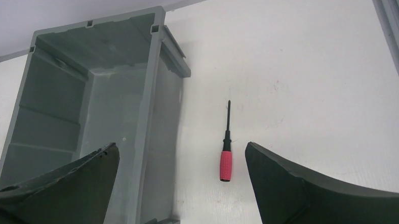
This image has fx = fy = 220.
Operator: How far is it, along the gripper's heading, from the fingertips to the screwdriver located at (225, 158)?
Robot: 12.2 cm
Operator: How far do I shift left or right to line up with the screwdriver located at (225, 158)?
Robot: 7.9 cm right
